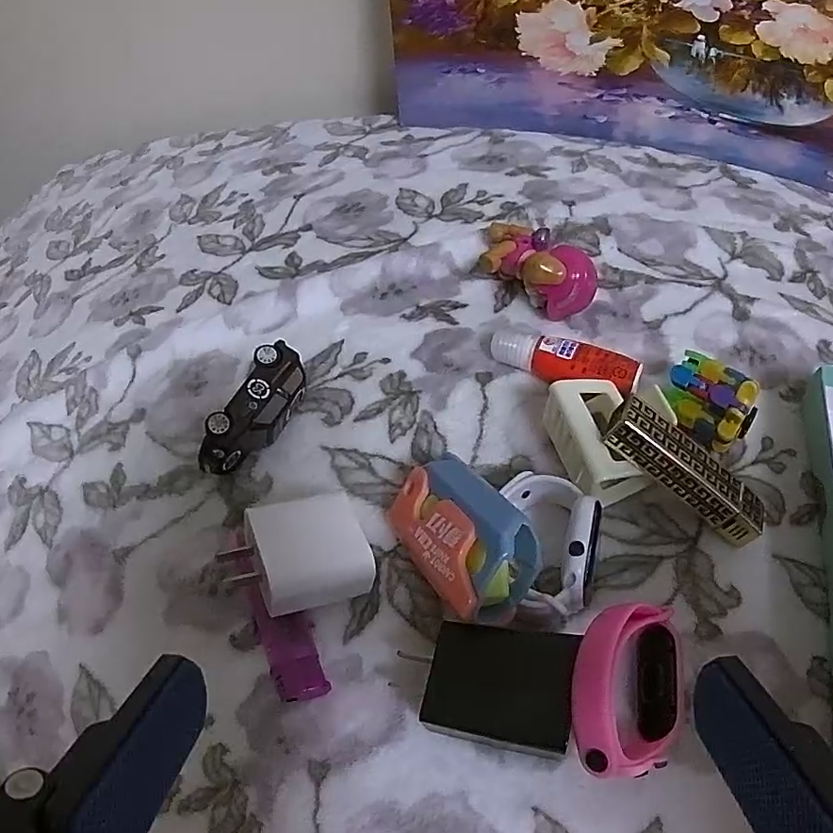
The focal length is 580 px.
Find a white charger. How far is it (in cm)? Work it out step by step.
Location: (309, 551)
Edges: (284, 501), (309, 607)
Size in the image = √((309 − 284)² + (607 − 501)²) = 109 px
True size ≈ 4.2 cm
Depth = focal length × true size / size in the image = 580 × 4.2 / 109 = 22.3 cm
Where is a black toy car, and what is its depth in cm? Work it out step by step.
Location: (257, 411)
Edges: (231, 397), (280, 432)
Size in the image = √((280 − 231)² + (432 − 397)²) = 60 px
True size ≈ 2.8 cm
Depth = focal length × true size / size in the image = 580 × 2.8 / 60 = 27.1 cm
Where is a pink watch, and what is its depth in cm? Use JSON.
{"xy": [639, 755], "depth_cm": 17.3}
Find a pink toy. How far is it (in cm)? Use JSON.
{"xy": [561, 279], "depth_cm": 28.2}
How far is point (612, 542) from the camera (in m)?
0.236
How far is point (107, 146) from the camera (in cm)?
55.7
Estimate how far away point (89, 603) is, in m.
0.236
